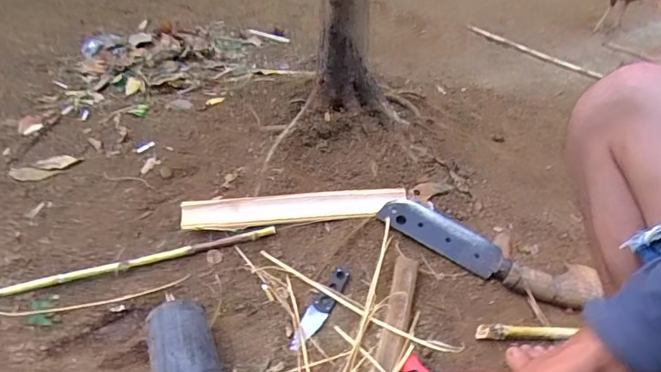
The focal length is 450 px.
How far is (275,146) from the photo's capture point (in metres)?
0.906

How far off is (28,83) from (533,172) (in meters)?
1.372

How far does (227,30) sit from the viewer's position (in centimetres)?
171.5

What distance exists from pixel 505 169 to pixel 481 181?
9.5 centimetres

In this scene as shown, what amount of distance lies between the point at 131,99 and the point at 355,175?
66.9 centimetres

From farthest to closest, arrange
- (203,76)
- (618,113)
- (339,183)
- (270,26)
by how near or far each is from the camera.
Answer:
(270,26)
(203,76)
(339,183)
(618,113)

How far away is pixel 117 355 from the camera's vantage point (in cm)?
63.9

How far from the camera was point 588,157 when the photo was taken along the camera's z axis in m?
0.504

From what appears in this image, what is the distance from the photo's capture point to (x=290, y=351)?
0.631 meters

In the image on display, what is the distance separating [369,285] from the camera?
0.714 meters

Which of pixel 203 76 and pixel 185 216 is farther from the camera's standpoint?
pixel 203 76

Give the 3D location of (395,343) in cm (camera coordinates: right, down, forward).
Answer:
(9.1, 22.0, 63.1)

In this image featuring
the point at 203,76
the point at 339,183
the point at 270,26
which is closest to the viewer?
the point at 339,183

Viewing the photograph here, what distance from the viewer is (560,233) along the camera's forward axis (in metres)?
0.849

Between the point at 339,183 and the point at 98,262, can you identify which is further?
the point at 339,183

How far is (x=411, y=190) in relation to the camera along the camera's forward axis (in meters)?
0.867

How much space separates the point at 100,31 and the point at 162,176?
1109mm

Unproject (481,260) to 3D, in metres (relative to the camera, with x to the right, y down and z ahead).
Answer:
(0.251, 0.123, 0.751)

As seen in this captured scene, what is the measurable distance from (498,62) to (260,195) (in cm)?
116.5

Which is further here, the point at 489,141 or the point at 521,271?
the point at 489,141

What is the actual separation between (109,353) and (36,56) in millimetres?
1223

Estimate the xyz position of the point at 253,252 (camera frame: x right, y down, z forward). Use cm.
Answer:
(-12.9, 11.1, 75.0)

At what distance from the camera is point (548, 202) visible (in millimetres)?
920
